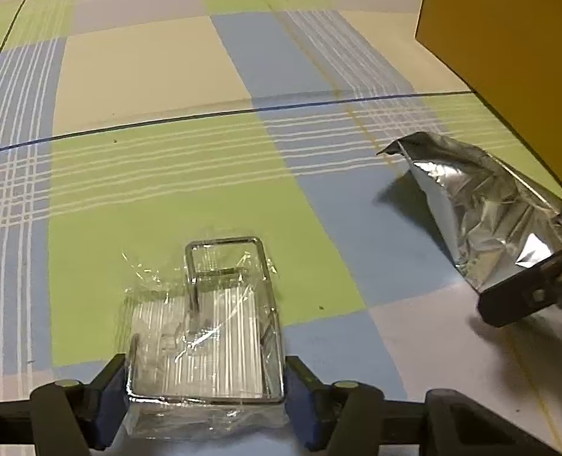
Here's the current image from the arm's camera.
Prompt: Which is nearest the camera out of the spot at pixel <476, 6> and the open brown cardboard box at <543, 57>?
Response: the open brown cardboard box at <543, 57>

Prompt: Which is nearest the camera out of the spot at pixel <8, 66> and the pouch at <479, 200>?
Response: the pouch at <479, 200>

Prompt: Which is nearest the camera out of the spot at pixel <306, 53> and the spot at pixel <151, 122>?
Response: the spot at pixel <151, 122>

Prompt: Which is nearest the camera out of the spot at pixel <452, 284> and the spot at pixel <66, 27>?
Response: the spot at pixel <452, 284>

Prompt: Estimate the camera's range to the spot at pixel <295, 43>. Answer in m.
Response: about 0.386 m

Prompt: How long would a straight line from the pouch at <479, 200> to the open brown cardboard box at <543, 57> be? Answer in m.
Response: about 0.174 m

